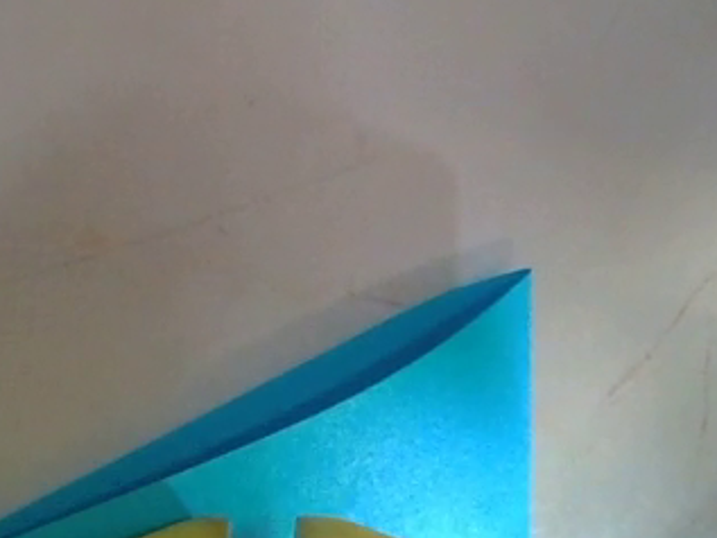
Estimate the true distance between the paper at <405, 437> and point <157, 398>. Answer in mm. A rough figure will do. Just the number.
39
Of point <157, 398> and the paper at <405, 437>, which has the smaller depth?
point <157, 398>
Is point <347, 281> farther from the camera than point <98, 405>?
Yes.
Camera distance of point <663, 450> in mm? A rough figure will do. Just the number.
185
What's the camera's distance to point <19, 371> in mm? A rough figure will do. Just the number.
79
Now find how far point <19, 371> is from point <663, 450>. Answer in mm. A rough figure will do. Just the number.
141
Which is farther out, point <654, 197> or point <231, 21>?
point <654, 197>
